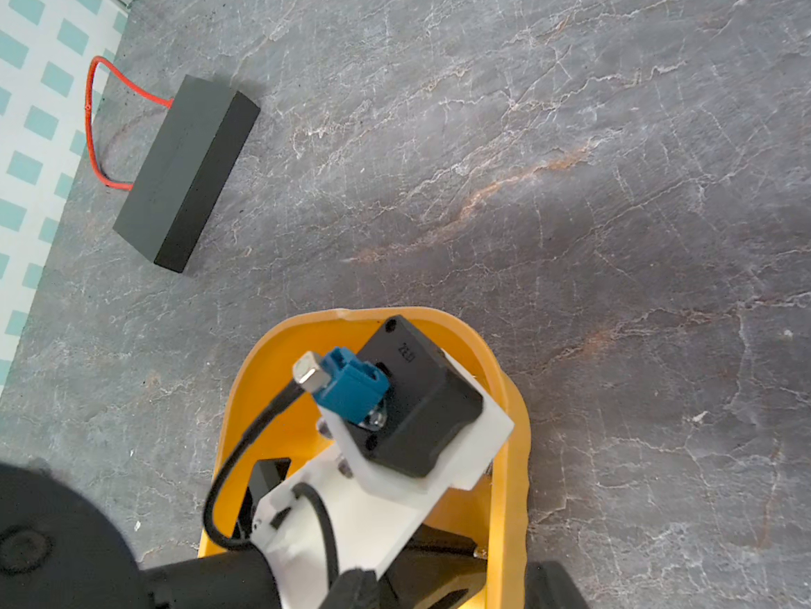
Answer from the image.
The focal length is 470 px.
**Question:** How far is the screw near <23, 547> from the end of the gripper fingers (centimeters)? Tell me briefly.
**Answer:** The straight-line distance between the gripper tips and the screw near <23, 547> is 7.4 cm.

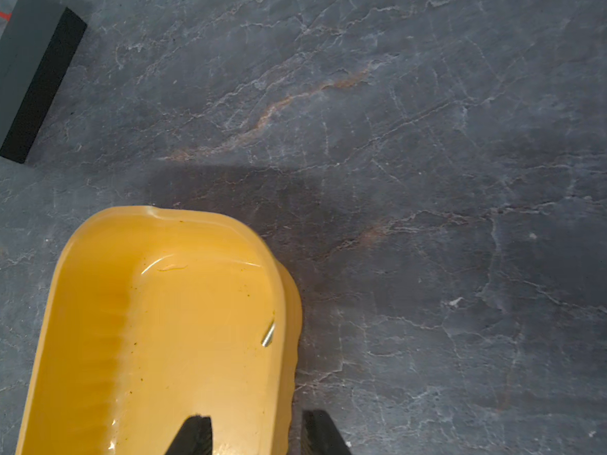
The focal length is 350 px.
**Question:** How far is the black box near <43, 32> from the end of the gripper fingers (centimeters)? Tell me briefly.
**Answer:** The straight-line distance between the gripper tips and the black box near <43, 32> is 43.9 cm.

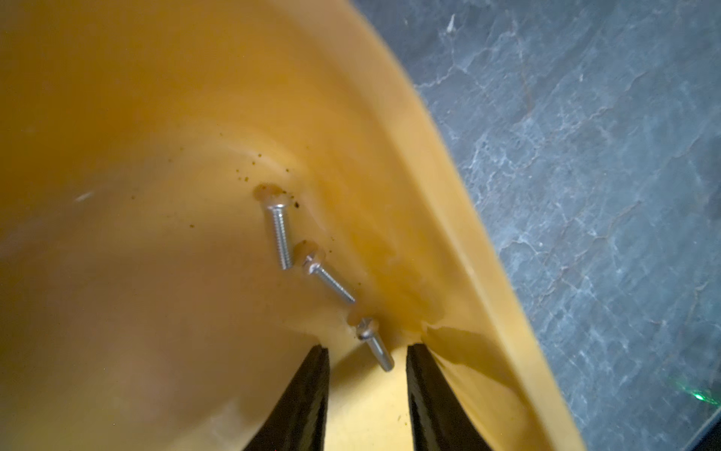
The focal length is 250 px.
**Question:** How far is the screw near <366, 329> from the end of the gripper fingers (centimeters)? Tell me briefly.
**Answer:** The straight-line distance between the gripper tips and the screw near <366, 329> is 1.1 cm.

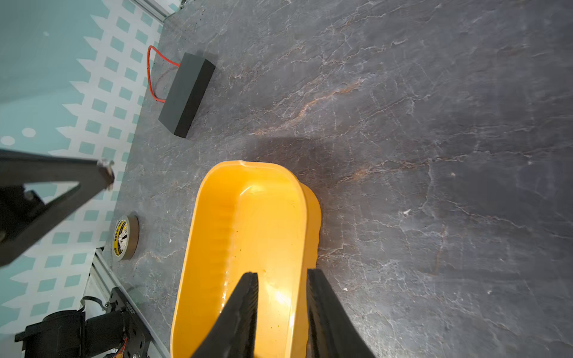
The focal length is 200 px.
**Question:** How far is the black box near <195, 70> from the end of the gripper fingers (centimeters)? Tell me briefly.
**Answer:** The straight-line distance between the gripper tips and the black box near <195, 70> is 44.9 cm.

